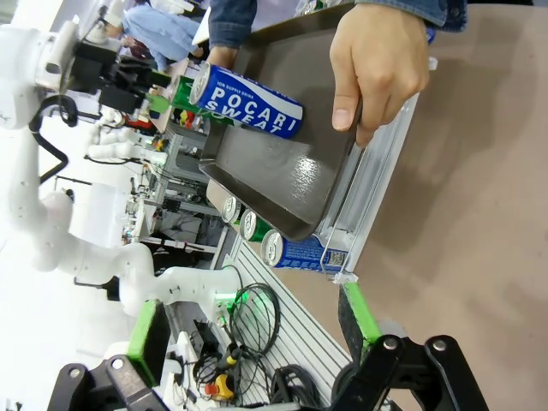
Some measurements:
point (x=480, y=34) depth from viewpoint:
33.2 cm.
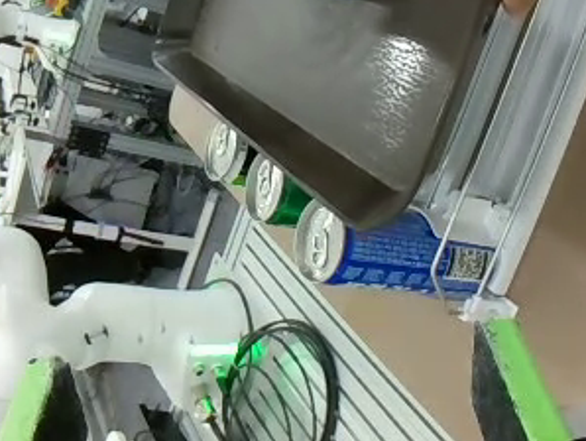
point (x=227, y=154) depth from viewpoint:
53.4 cm.
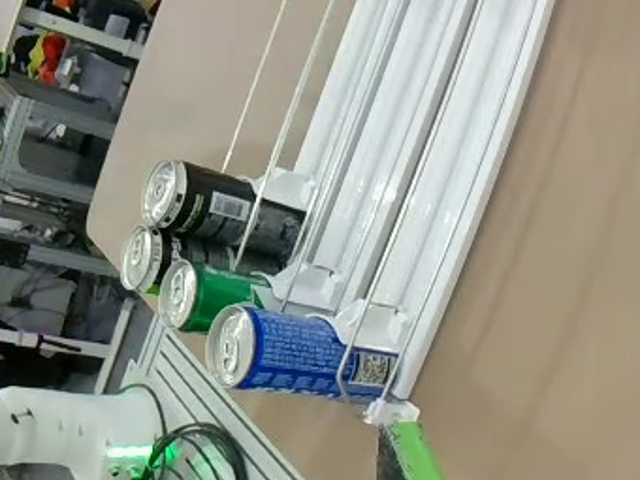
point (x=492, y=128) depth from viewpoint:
47.1 cm.
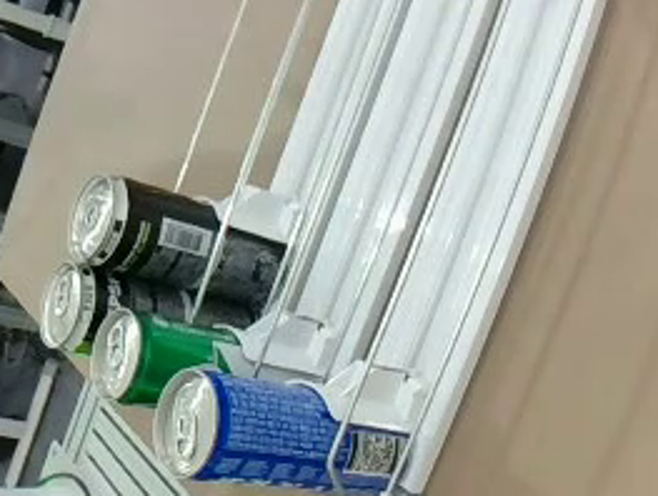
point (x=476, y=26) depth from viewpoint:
52.2 cm.
